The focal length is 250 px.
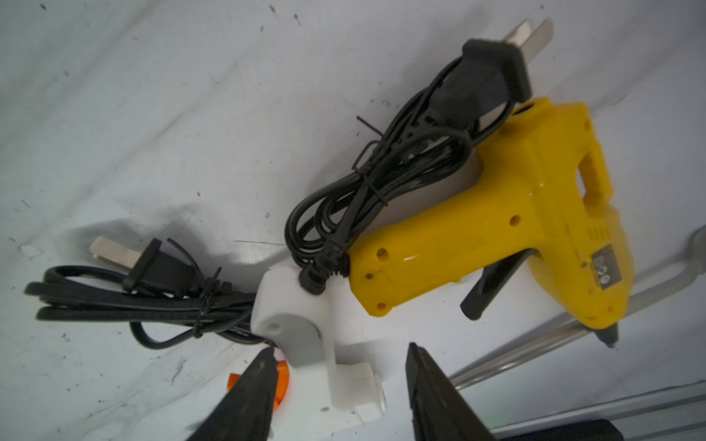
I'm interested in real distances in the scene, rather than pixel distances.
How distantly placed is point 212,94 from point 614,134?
0.181m

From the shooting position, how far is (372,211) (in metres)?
0.098

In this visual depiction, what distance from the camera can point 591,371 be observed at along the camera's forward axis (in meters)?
0.163

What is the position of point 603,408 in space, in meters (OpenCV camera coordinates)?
(0.187, 0.126, 0.178)

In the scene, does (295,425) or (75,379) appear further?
(75,379)

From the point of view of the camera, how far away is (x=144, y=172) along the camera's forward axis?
106 millimetres

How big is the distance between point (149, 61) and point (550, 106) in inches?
5.94

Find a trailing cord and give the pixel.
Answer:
(115, 301)

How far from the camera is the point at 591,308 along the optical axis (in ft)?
0.352

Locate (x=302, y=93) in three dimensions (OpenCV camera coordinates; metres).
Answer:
(-0.017, -0.048, 0.101)

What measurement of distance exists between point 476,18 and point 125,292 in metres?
0.174

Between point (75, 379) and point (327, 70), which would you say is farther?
point (75, 379)

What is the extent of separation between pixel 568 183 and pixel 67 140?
0.197 meters

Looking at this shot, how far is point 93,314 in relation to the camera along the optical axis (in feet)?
0.315

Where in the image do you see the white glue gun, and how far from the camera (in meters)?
(297, 336), 0.093 meters

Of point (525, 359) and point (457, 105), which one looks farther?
point (525, 359)

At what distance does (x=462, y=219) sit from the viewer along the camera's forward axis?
0.322 feet

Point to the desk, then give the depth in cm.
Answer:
(153, 115), 10.0 cm

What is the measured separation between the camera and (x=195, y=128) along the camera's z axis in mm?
102

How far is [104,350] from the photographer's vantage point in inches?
5.18
